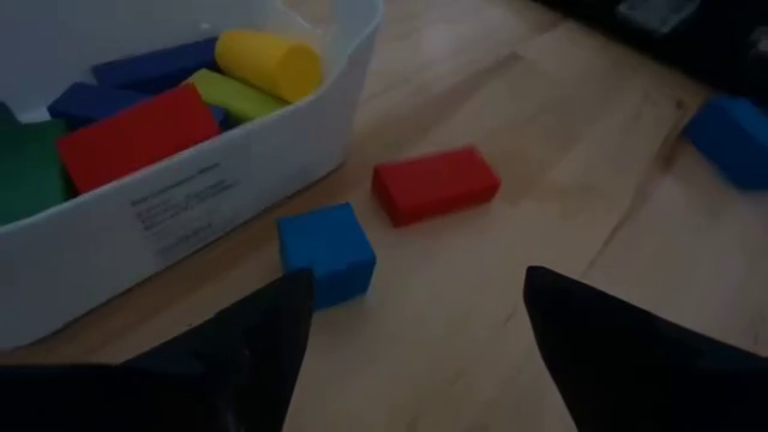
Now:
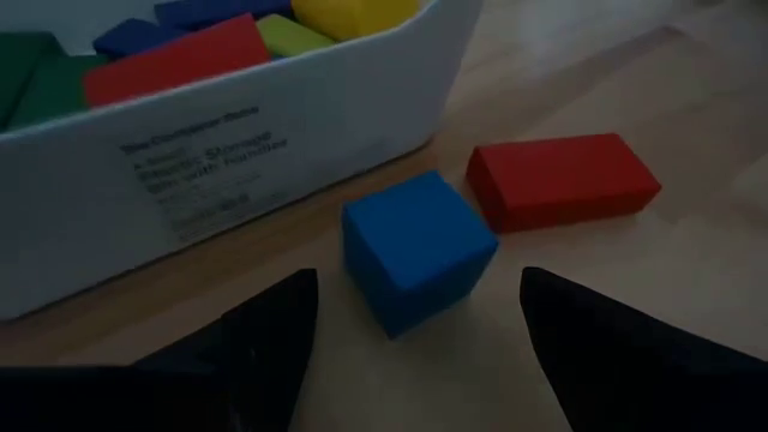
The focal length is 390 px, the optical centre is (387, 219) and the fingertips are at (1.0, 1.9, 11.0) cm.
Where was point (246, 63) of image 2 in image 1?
[204, 131]
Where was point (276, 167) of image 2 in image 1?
[231, 200]
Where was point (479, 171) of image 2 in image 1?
[379, 184]
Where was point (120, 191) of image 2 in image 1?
[126, 232]
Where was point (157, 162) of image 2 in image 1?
[153, 209]
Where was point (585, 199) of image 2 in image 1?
[452, 197]
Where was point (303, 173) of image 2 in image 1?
[249, 201]
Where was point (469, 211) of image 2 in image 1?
[361, 229]
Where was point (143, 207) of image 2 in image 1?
[139, 241]
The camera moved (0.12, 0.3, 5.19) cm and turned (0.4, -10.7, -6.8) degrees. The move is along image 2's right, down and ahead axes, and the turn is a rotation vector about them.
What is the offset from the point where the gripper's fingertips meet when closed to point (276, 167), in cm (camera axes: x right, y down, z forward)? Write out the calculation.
Match in image 1: (231, 200)
Lens distortion: small
Without the rotation = (231, 200) rotated by (-0.4, 10.7, 6.8) degrees = (313, 190)
Parallax in x = 313 - 276 = 37 px
Pixels from centre = 313 - 387 = -74 px
Depth = (focal length * move right - pixels from centre * move ahead) / parallax = (390 * 0.12 - (-74) * 5.19) / 37 = (46.8 - (-384.06)) / 37 = 430.86 / 37 = 11.6 cm
Right of the camera = (x - centre x) * depth / focal length = (276 - 387) * 11.6 / 390 = -3.3 cm
Down from the camera = (y - centre y) * depth / focal length = (167 - 219) * 11.6 / 390 = -1.5 cm
From the fingertips = (right, down, depth) - fingertips = (-3.3, -1.5, 11.6) - (1.0, 1.9, 11.0) = (-4.3, -3.4, 0.6) cm
Would closing now pinch that exact spot? no
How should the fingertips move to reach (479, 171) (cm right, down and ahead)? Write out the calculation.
Match in image 1: (379, 184)
Lens distortion: small
Without the rotation = (379, 184) rotated by (-0.4, 10.7, 6.8) degrees = (456, 190)
Parallax in x = 456 - 479 = -23 px
Pixels from centre = 456 - 387 = 69 px
Depth = (focal length * move right - pixels from centre * move ahead) / parallax = (390 * 0.12 - 69 * 5.19) / (-23) = (46.8 - 358.11) / (-23) = -311.31 / (-23) = 13.5 cm
Right of the camera = (x - centre x) * depth / focal length = (479 - 387) * 13.5 / 390 = 3.2 cm
Down from the camera = (y - centre y) * depth / focal length = (171 - 219) * 13.5 / 390 = -1.7 cm
From the fingertips = (right, down, depth) - fingertips = (3.2, -1.7, 13.5) - (1.0, 1.9, 11.0) = (2.2, -3.6, 2.5) cm
Would closing now pinch that exact spot? no
